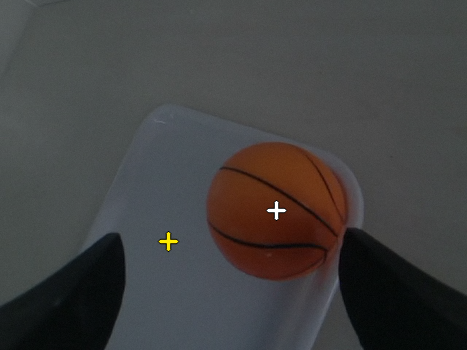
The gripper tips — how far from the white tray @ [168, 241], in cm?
12.7
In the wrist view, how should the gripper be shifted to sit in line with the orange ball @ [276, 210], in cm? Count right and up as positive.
1.7, 0.9
